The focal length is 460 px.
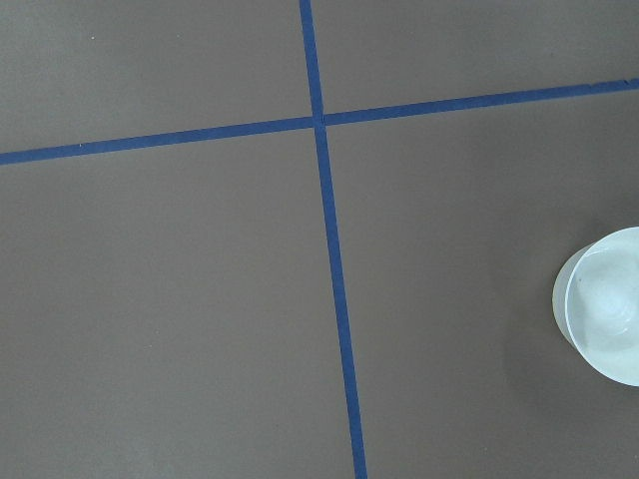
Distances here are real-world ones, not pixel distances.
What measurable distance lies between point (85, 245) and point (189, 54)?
0.625 ft

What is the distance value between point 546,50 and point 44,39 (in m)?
0.443

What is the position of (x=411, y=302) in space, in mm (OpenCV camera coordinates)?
(80, 53, 400)

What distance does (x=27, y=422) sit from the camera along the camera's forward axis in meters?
0.400

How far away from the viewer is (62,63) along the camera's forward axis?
1.335 ft

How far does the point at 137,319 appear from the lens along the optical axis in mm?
401

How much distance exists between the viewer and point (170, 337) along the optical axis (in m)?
0.401

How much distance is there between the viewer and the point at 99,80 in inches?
15.99

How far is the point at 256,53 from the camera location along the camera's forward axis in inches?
15.97

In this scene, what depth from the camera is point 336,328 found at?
40.0 cm

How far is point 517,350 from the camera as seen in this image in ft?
1.308

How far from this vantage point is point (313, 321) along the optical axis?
0.400 metres

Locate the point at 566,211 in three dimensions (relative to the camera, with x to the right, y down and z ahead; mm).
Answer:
(214, -26, 401)

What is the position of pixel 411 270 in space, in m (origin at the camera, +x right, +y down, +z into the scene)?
(0.080, 0.026, 0.400)

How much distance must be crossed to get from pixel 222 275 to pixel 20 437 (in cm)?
22.5

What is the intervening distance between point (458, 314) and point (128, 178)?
0.310 m

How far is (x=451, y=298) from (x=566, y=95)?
205 mm

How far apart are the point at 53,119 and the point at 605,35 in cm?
49.1
